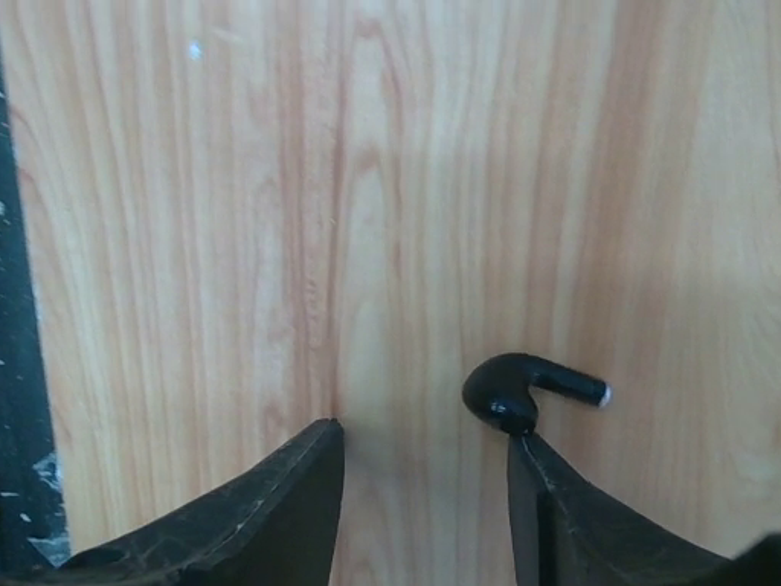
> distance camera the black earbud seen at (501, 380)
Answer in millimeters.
142 millimetres.
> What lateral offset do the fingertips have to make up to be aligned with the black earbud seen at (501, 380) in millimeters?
Right 17 millimetres.
